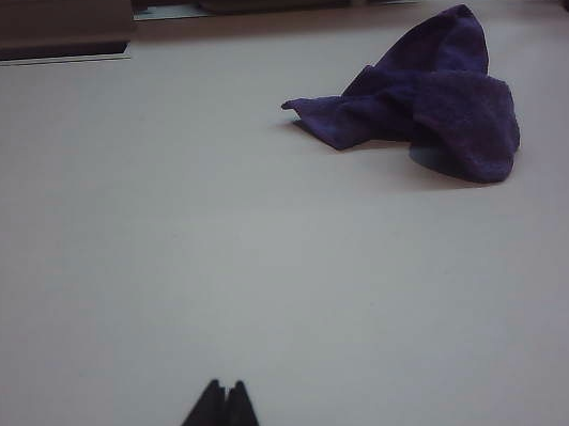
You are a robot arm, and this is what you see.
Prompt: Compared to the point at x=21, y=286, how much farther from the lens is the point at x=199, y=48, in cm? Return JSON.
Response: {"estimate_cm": 31.7}

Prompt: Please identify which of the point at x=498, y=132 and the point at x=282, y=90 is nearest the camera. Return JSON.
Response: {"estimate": "point at x=498, y=132"}

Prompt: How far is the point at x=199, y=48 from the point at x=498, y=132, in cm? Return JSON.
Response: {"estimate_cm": 39.2}

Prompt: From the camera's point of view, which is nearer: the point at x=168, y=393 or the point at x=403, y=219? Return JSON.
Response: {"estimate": "point at x=168, y=393"}

